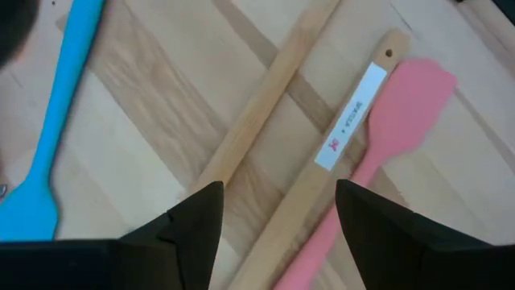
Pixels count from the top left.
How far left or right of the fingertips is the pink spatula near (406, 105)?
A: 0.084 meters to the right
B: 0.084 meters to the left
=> A: 0.084 meters to the right
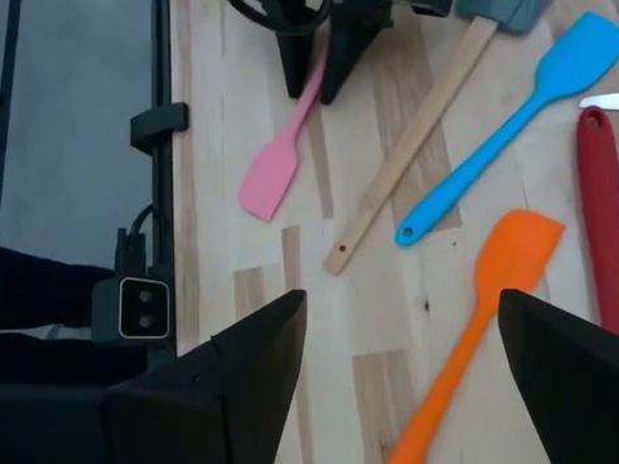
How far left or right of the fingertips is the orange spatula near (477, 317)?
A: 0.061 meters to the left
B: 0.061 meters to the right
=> B: 0.061 meters to the right
